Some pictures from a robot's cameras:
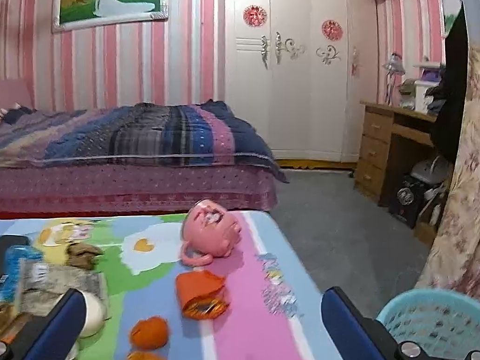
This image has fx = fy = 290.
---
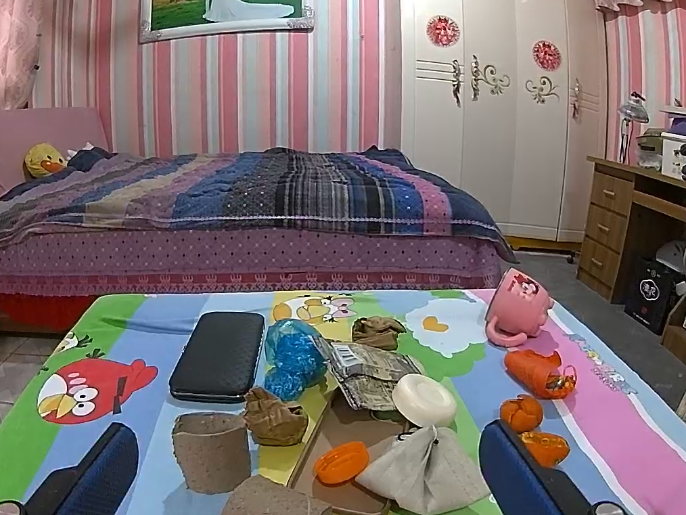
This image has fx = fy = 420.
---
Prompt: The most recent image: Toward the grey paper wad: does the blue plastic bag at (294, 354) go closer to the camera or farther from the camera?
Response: Closer.

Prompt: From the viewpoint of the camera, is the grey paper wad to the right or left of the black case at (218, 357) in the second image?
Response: Right.

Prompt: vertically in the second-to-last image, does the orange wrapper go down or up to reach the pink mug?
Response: Up.

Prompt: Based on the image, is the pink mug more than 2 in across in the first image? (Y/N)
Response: Y.

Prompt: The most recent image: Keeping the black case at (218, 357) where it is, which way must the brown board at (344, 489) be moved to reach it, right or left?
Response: Left.

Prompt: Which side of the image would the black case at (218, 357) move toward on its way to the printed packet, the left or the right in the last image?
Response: Right.

